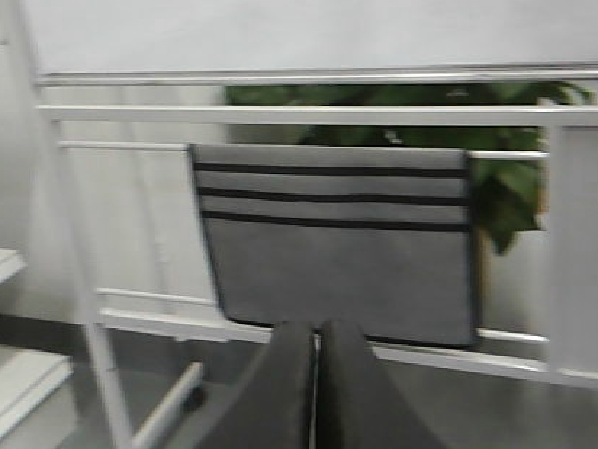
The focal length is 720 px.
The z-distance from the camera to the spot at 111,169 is 154.5 centimetres.
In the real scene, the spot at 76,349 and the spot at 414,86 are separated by 123.5 centimetres, point to point.
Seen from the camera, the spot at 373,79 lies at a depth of 87.5 centimetres.
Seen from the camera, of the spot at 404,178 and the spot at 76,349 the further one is the spot at 76,349.
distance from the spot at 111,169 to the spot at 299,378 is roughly 151.0 centimetres
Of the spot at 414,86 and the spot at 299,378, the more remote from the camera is the spot at 414,86.
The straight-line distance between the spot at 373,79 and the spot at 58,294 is 117.8 centimetres.
